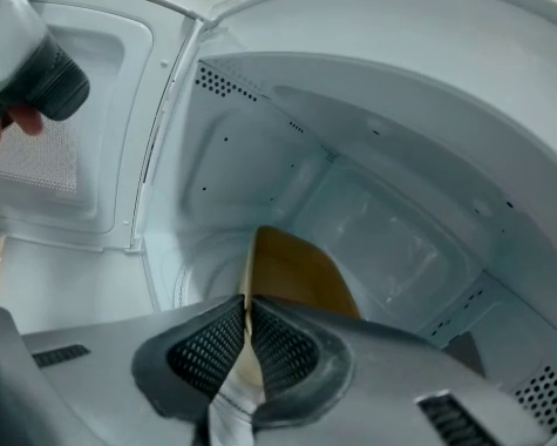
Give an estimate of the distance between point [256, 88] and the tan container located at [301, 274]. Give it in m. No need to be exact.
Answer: It's about 0.20 m.
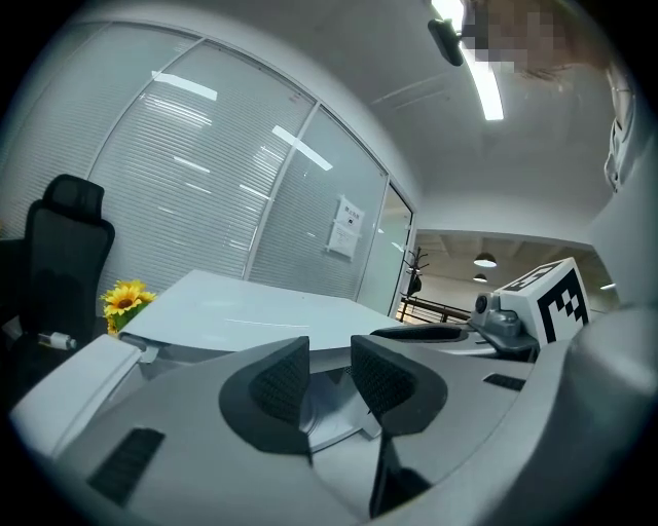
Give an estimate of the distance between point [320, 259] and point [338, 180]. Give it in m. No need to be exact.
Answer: It's about 0.67 m.
